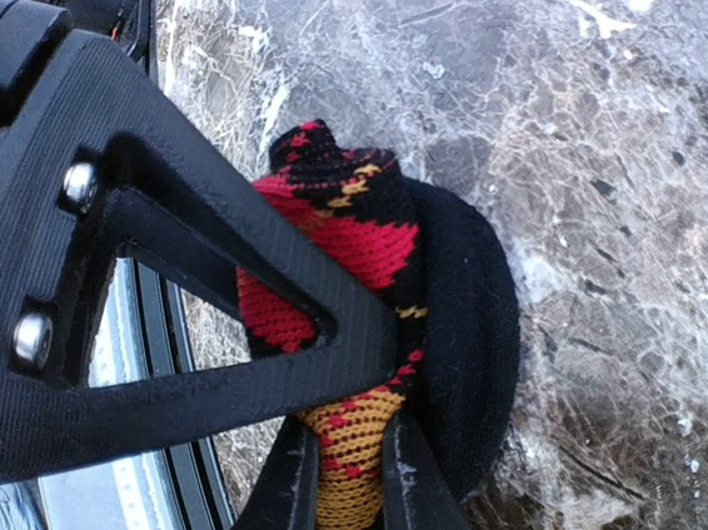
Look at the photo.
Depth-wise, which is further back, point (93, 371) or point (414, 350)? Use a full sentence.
For point (93, 371) versus point (414, 350), the deeper object is point (93, 371).
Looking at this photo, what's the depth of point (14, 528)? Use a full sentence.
The z-distance from the camera to point (14, 528) is 56.8 centimetres.
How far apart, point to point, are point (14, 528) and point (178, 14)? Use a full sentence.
In the real scene, point (14, 528) and point (178, 14) are separated by 97.2 centimetres, point to point.
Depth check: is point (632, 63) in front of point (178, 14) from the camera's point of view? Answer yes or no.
yes
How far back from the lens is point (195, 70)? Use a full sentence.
Point (195, 70) is at a depth of 19.8 centimetres.
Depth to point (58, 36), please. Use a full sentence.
Along the camera's viewing axis, point (58, 36) is 4.1 centimetres out.
